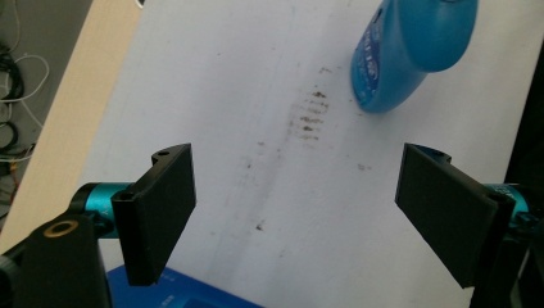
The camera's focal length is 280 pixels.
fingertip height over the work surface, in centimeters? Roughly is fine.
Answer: 23 centimetres.
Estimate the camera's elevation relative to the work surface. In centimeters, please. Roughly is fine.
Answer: 35 centimetres.
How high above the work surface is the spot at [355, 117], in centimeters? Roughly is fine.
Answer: 0 centimetres.
